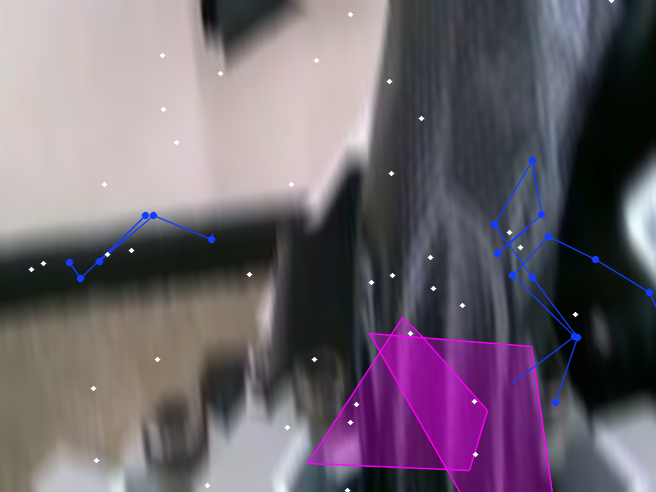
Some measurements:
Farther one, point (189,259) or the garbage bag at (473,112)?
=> Point (189,259)
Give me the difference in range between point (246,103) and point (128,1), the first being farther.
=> 0.067 metres
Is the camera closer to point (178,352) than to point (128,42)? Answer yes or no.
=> No
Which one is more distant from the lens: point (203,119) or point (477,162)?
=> Point (203,119)
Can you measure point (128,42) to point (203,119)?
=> 0.068 metres
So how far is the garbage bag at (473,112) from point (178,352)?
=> 0.475 metres
